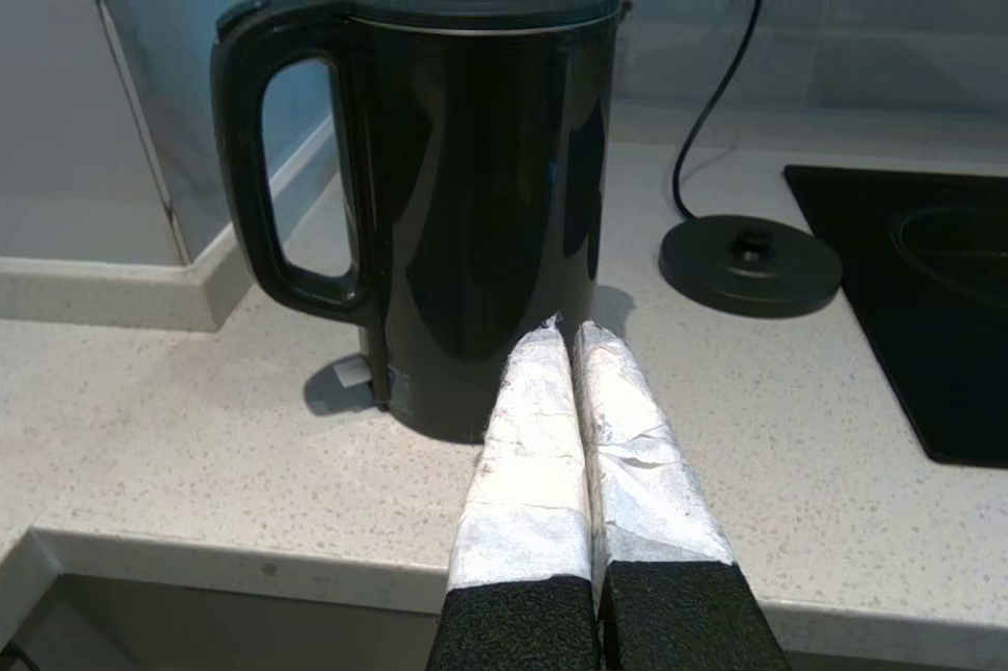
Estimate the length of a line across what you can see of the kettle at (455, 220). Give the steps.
Actual size ≈ 16.1 cm
Edge pixels: (233, 220), (600, 220)
Apparent size = 600 − 233 = 367 px
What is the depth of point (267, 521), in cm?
34.6
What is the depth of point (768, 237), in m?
0.522
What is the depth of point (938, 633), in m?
0.308
